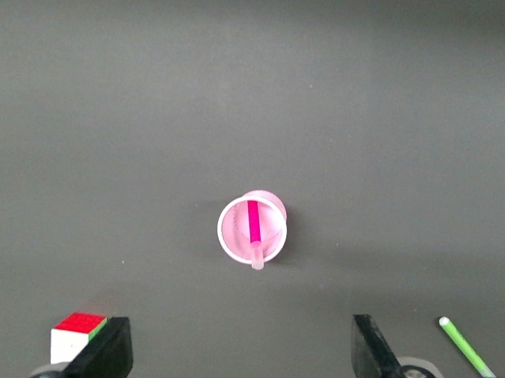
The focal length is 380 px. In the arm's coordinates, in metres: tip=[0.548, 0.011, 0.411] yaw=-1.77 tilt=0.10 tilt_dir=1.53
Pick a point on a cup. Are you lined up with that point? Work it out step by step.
Cup: at (236, 229)
Spot straight below the gripper: (285, 220)
Offset right in the image ~ -0.077 m
Offset up in the image ~ -0.027 m
Image right, in the arm's axes = (cos(yaw), sin(yaw)) = (cos(-1.77), sin(-1.77)) = (-0.198, -0.980)
Image up, in the arm's axes = (-sin(yaw), cos(yaw)) = (0.980, -0.198)
Move = offset right * image right + offset up * image up = -0.077 * (-0.198, -0.980) + (-0.027) * (0.980, -0.198) = (-0.011, 0.081) m
Goal = tip + move = (0.548, 0.011) + (-0.011, 0.081) = (0.537, 0.092) m
Distance to move = sqrt((-0.011)**2 + 0.081**2) = 0.082 m
Lined up (within 0.02 m)? 0.082 >= 0.02, so no
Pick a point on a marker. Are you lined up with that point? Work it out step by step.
Marker: at (255, 225)
Spot straight below the gripper: (285, 220)
Offset right in the image ~ -0.042 m
Offset up in the image ~ -0.013 m
Image right, in the arm's axes = (cos(yaw), sin(yaw)) = (cos(-1.77), sin(-1.77)) = (-0.198, -0.980)
Image up, in the arm's axes = (-sin(yaw), cos(yaw)) = (0.980, -0.198)
Move = offset right * image right + offset up * image up = -0.042 * (-0.198, -0.980) + (-0.013) * (0.980, -0.198) = (-0.004, 0.044) m
Goal = tip + move = (0.548, 0.011) + (-0.004, 0.044) = (0.544, 0.055) m
Distance to move = sqrt((-0.004)**2 + 0.044**2) = 0.044 m
Lined up (within 0.02 m)? 0.044 >= 0.02, so no
